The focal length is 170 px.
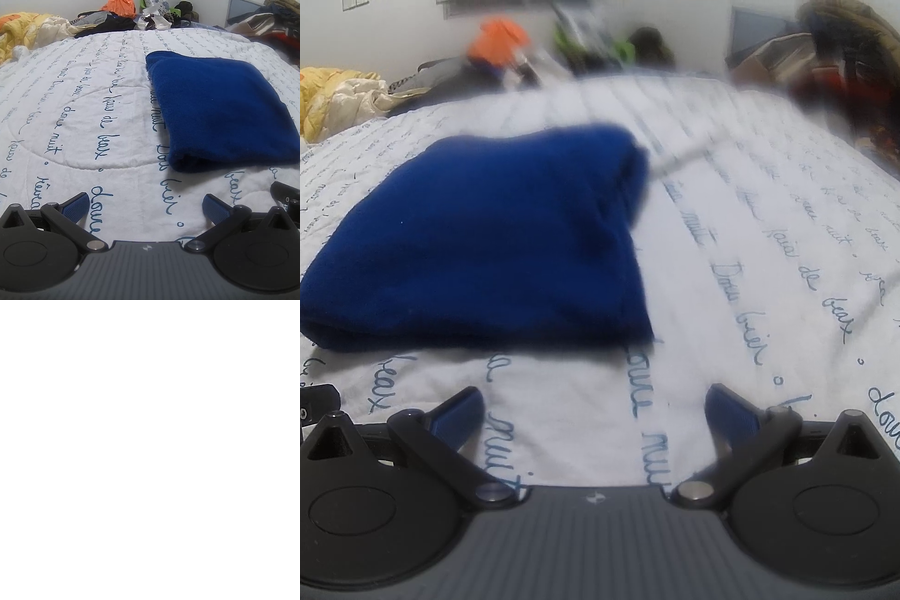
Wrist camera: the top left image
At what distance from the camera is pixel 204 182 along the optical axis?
0.159 meters

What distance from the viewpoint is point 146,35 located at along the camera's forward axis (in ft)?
1.771

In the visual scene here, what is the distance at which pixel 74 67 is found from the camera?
0.339 metres

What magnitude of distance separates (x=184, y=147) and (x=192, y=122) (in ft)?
0.098

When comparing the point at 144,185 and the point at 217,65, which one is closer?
the point at 144,185

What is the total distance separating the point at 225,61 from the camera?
0.285 meters

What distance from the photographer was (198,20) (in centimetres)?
208.5

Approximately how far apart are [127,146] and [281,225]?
0.523 ft

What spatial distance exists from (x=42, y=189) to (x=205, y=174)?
0.166 meters

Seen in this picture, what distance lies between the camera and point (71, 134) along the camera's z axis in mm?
197

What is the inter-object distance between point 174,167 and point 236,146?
0.069m

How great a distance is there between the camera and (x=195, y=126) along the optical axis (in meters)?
0.154

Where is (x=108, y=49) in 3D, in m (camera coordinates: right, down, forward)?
(-0.118, -0.284, 0.420)

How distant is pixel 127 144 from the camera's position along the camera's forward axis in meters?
0.188

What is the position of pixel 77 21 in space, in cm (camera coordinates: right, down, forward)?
(-41.4, -74.6, 73.0)

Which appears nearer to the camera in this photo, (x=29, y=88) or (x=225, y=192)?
(x=225, y=192)

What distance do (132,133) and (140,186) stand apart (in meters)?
0.069

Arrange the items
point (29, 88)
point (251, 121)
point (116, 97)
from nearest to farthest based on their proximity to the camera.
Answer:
1. point (251, 121)
2. point (116, 97)
3. point (29, 88)

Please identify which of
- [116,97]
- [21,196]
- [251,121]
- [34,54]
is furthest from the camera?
[34,54]

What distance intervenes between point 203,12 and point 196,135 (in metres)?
2.916

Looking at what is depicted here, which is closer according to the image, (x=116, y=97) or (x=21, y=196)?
(x=21, y=196)

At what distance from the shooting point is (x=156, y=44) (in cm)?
45.5

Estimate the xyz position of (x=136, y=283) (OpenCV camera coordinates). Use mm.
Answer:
(-4, 39, 39)
